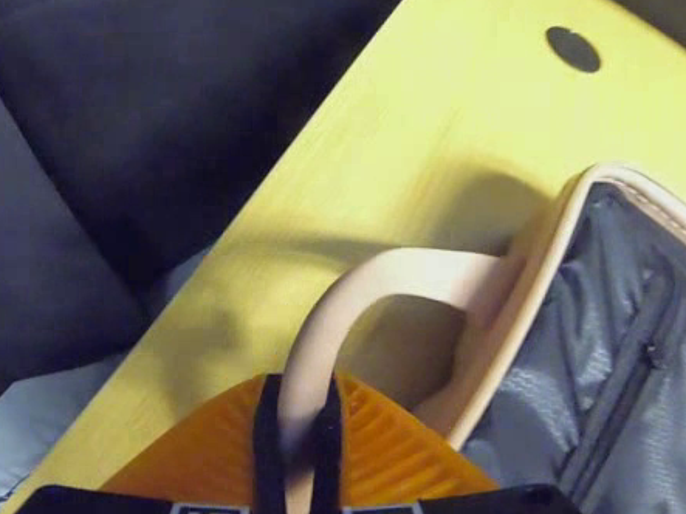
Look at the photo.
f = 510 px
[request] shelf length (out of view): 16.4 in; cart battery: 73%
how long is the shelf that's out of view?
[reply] the shelf is 16.4 in long.
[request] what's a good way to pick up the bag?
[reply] grip it by the handle
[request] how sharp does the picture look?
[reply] a bit soft and grainy
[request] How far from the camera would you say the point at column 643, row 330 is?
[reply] 22.6 centimeters.
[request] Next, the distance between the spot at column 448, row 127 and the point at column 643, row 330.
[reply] 17.8 centimeters.
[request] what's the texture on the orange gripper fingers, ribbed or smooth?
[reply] ribbed
